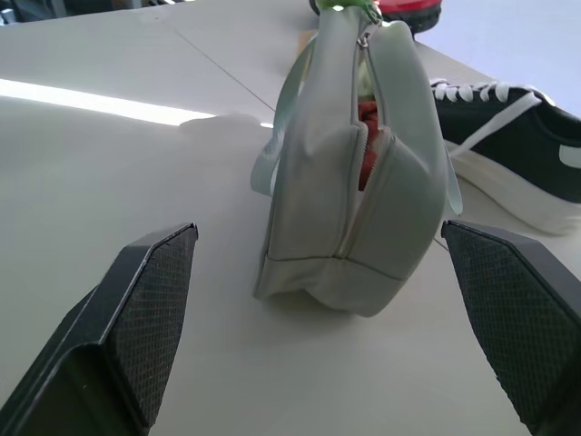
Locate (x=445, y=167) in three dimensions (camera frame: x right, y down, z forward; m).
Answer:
(0.077, -0.024, 0.174)

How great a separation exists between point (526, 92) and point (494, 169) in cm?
7.2

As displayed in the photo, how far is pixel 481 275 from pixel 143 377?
2.99 inches

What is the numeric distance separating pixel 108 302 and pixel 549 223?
40.5cm

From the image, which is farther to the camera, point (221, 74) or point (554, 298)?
point (221, 74)

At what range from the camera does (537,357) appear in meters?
0.06

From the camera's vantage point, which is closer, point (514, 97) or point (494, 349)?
point (494, 349)

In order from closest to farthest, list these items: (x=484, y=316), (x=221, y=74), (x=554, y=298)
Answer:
(x=554, y=298)
(x=484, y=316)
(x=221, y=74)

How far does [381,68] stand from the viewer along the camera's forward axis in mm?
189

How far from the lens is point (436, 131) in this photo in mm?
180

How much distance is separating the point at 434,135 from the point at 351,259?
0.07 m

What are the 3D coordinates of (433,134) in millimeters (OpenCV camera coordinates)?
(74, -41, 179)

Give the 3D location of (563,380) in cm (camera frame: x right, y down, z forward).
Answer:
(4.7, 2.8, 6.1)

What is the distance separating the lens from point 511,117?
0.32 meters

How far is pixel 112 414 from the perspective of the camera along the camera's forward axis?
6.1cm

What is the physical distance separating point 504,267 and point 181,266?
0.07m

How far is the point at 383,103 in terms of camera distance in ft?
0.60

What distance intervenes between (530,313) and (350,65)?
0.16 metres

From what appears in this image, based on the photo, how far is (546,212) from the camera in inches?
13.62

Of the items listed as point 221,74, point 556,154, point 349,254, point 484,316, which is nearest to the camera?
point 484,316

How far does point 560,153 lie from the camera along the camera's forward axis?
0.31m

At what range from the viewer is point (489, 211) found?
0.35 meters
